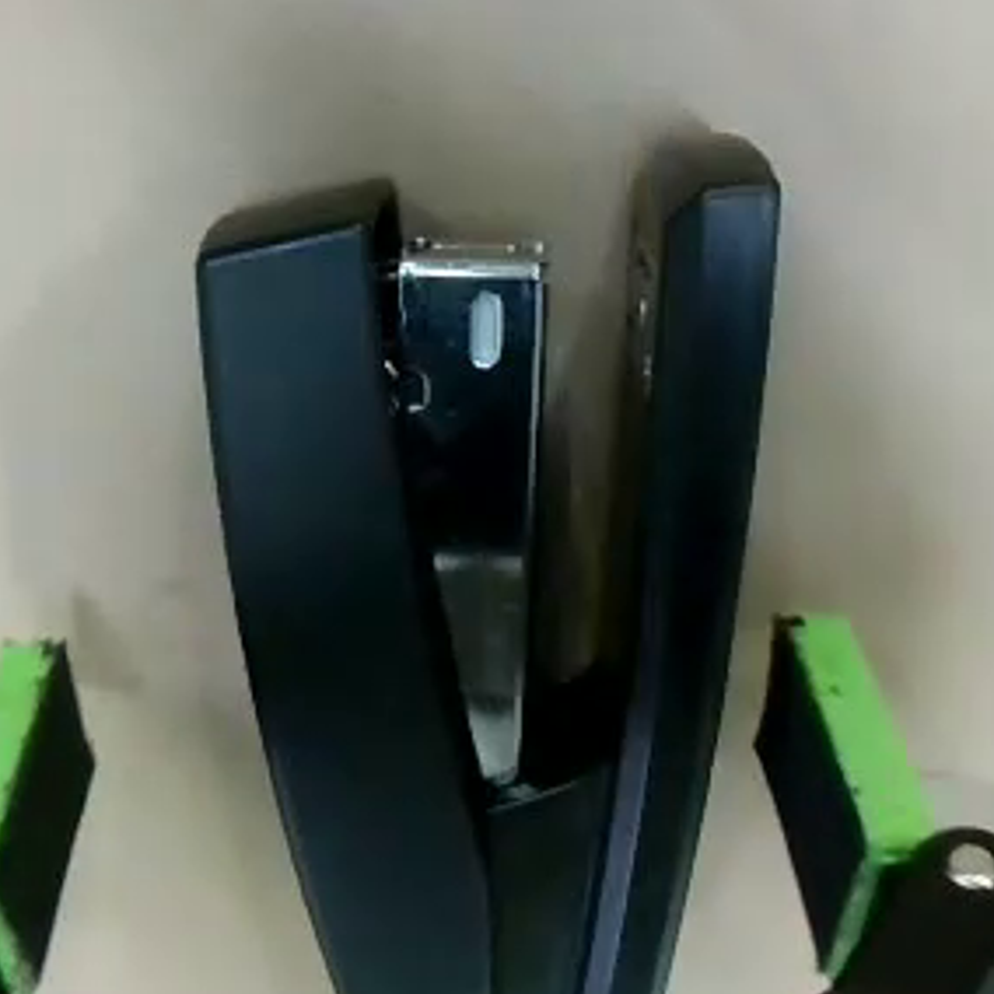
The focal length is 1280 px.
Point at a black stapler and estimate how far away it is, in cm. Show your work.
Pixel: (491, 799)
Edges: (245, 650), (733, 616)
Size in pixels = sqrt((733 - 245)^2 + (650 - 616)^2) = 489 px
Actual size: about 4.8 cm
Depth = focal length * actual size / size in pixels = 1280 * 4.8 / 489 = 12.6 cm
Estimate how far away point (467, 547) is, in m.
0.125
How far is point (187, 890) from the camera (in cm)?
16.5
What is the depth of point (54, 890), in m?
0.120
